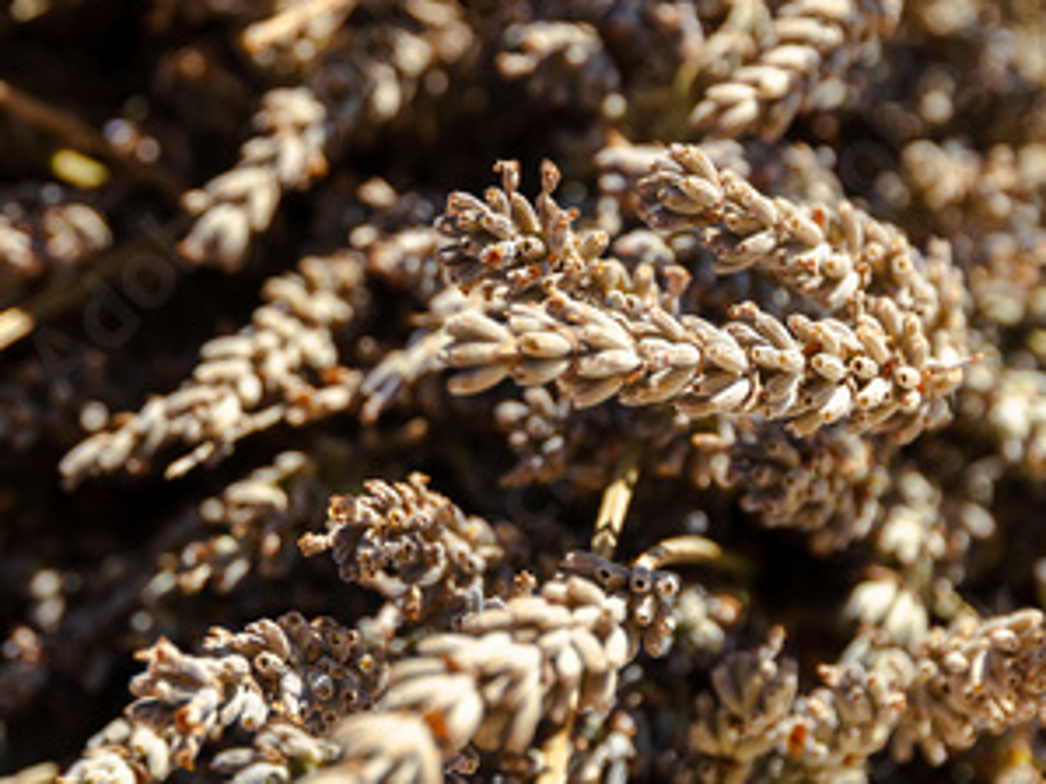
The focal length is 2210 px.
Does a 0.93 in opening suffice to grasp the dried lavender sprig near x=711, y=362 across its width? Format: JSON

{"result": true}

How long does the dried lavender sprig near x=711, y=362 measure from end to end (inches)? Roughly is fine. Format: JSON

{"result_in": 2}

